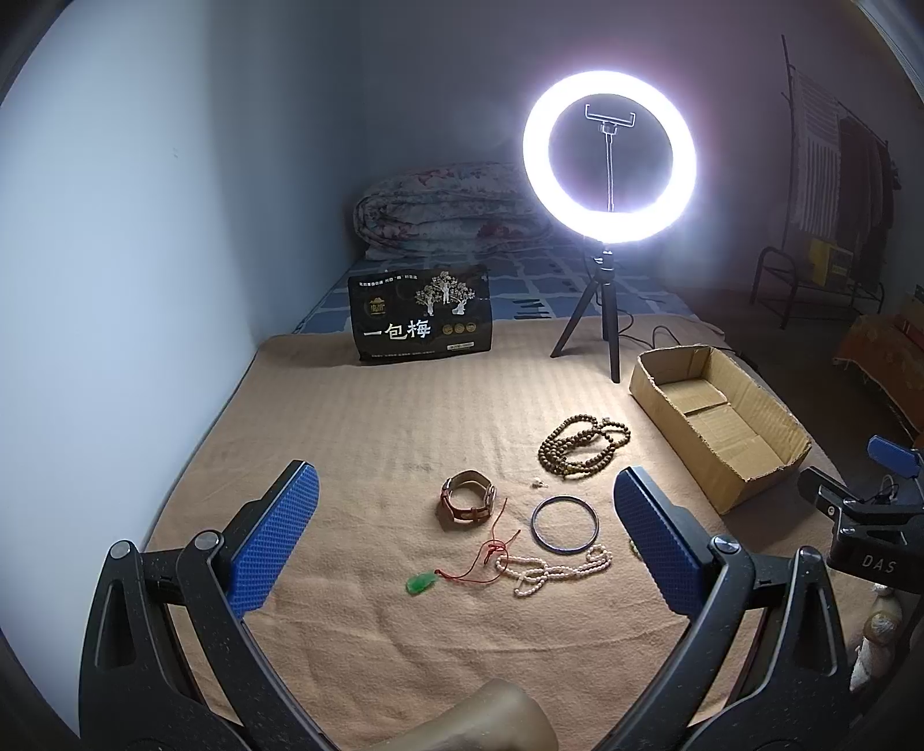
Question: What does the black snack bag measure across?
A: 0.540 meters
B: 0.228 meters
C: 0.351 meters
D: 0.148 meters
Answer: D

Question: I'm curious how long the black snack bag is.
A: 0.111 meters
B: 0.231 meters
Answer: B

Question: Pick the nearer of the tripod and the folded quilt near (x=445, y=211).
A: the tripod
B: the folded quilt
Answer: A

Question: Which is further off, the black snack bag or the tan blanket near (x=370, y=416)?
A: the tan blanket
B: the black snack bag
Answer: B

Question: What is the direct line distance between the black snack bag near (x=420, y=315) and the brown leather watch near (x=469, y=498)?
A: 0.811 meters
B: 0.317 meters
C: 0.507 meters
D: 0.198 meters
Answer: B

